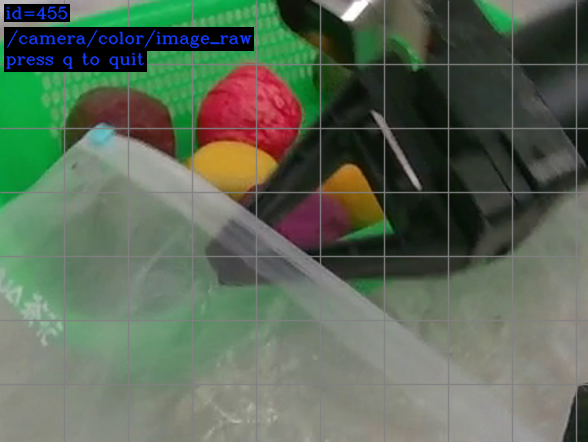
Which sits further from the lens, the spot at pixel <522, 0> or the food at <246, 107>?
the spot at pixel <522, 0>

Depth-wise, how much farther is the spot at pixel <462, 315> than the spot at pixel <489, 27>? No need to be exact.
24 centimetres

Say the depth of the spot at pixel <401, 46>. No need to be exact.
26 centimetres

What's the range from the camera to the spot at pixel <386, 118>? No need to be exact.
21 centimetres

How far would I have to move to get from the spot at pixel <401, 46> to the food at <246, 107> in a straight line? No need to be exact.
20 centimetres

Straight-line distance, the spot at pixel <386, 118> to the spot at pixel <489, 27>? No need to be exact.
4 centimetres

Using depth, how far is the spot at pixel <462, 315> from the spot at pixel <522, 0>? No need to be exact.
43 centimetres

